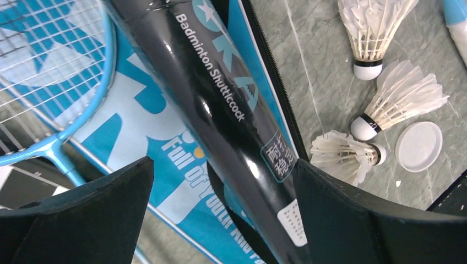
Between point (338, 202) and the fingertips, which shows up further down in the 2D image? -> point (338, 202)
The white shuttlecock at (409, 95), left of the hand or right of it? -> right
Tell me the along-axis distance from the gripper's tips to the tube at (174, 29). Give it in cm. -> 6.3 cm
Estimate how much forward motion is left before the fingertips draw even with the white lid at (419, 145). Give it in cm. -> 10.1 cm
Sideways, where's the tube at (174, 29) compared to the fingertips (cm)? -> left: 3.1 cm
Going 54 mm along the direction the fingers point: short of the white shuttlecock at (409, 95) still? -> yes
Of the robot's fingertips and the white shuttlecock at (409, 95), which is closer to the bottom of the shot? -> the robot's fingertips
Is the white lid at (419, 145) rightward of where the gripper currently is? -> yes
